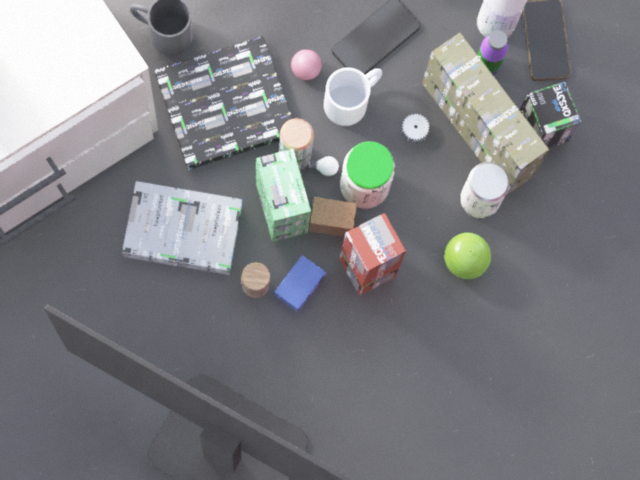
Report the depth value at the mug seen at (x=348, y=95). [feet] 10.4ft
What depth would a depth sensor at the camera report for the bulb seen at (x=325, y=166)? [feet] 10.2ft
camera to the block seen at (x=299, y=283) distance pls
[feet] 10.1ft
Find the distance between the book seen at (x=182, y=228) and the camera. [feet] 10.1ft
